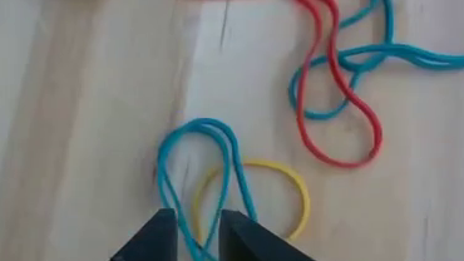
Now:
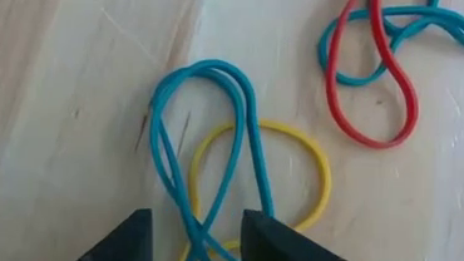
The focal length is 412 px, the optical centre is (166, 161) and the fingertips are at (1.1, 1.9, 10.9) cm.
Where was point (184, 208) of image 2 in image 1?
[188, 236]
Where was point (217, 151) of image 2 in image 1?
[212, 189]
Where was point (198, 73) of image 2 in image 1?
[192, 129]
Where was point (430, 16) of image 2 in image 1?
[386, 51]
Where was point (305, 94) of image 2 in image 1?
[281, 134]
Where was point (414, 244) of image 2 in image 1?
[392, 247]
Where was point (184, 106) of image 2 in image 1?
[184, 157]
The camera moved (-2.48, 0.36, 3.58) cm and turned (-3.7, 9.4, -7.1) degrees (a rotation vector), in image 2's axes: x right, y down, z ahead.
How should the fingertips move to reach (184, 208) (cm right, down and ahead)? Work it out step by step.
Match in image 1: (188, 236)
Lens distortion: small
With the camera's turn undone = (188, 236) rotated by (3.7, -9.4, 7.1) degrees = (113, 207)
Disparity in x = 113 - 184 = -71 px
Pixels from centre = 113 - 166 = -53 px
Depth = (focal length * move right - pixels from centre * move ahead) / disparity = (412 * (-2.48) - (-53) * 3.58) / (-71) = (-1021.76 - (-189.74)) / (-71) = -832.02 / (-71) = 11.7 cm
Right of the camera = (x - centre x) * depth / focal length = (184 - 166) * 11.7 / 412 = 0.5 cm
Down from the camera = (y - centre y) * depth / focal length = (208 - 161) * 11.7 / 412 = 1.3 cm
From the fingertips = (right, down, depth) - fingertips = (0.5, 1.3, 11.7) - (1.1, 1.9, 10.9) = (-0.6, -0.6, 0.8) cm
Between the fingers? maybe
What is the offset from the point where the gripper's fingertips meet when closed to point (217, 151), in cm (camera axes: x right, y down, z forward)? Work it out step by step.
Match in image 1: (212, 189)
Lens distortion: small
With the camera's turn undone = (212, 189) rotated by (3.7, -9.4, 7.1) degrees = (142, 164)
Disparity in x = 142 - 217 = -75 px
Pixels from centre = 142 - 166 = -24 px
Depth = (focal length * move right - pixels from centre * move ahead) / disparity = (412 * (-2.48) - (-24) * 3.58) / (-75) = (-1021.76 - (-85.92)) / (-75) = -935.84 / (-75) = 12.5 cm
Right of the camera = (x - centre x) * depth / focal length = (217 - 166) * 12.5 / 412 = 1.5 cm
Down from the camera = (y - centre y) * depth / focal length = (151 - 161) * 12.5 / 412 = -0.3 cm
From the fingertips = (right, down, depth) - fingertips = (1.5, -0.3, 12.5) - (1.1, 1.9, 10.9) = (0.4, -2.2, 1.6) cm
Between the fingers? no
